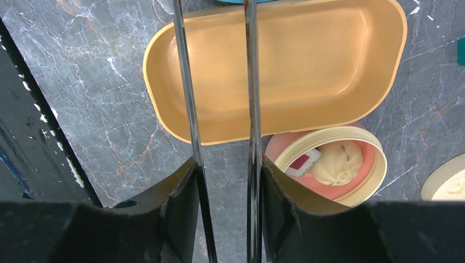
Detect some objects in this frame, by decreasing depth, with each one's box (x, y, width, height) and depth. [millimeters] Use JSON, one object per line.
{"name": "white round lid", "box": [421, 154, 44, 47], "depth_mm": 308}
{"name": "cream stuffed toy", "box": [309, 140, 54, 46], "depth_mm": 244}
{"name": "pink round container", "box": [265, 122, 112, 79], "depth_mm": 234}
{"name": "orange plastic tray", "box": [144, 0, 263, 145], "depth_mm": 214}

